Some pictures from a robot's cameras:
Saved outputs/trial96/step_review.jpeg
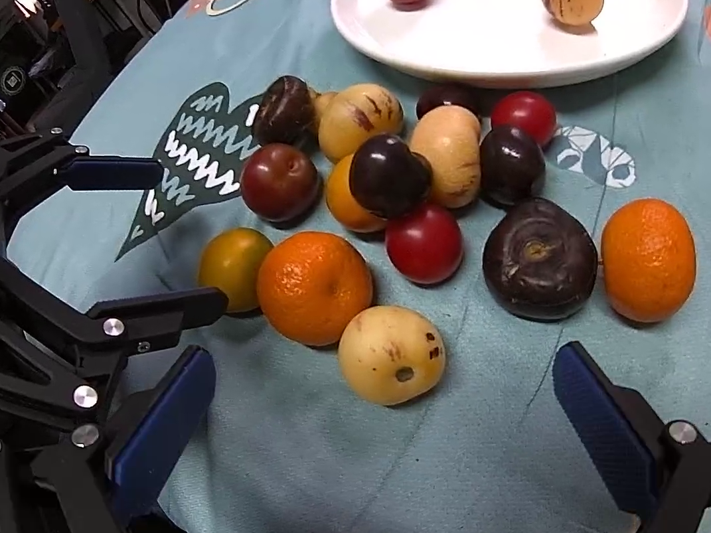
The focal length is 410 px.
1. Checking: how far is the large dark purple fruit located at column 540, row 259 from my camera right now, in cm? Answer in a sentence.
Relative to the camera, the large dark purple fruit located at column 540, row 259 sits at a depth of 14.3 centimetres.
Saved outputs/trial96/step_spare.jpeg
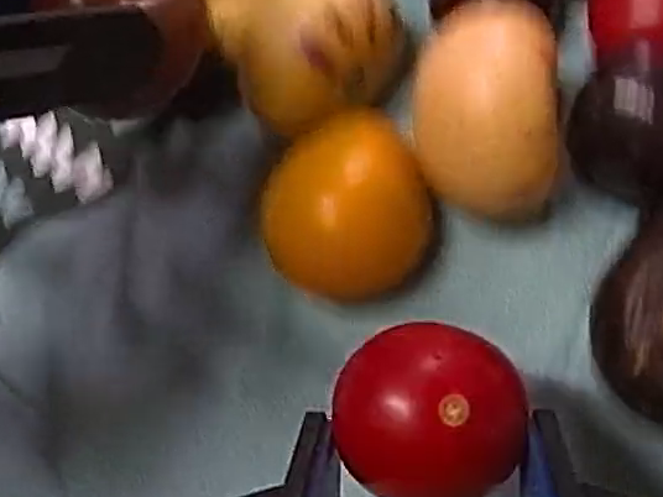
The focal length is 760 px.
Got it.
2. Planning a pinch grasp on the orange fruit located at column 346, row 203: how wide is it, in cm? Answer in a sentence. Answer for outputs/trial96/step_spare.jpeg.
The real-world width of the orange fruit located at column 346, row 203 is close to 3.8 centimetres.
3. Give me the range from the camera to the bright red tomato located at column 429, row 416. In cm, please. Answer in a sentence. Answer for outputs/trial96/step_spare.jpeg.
Along the camera's viewing axis, the bright red tomato located at column 429, row 416 is 10.7 centimetres out.
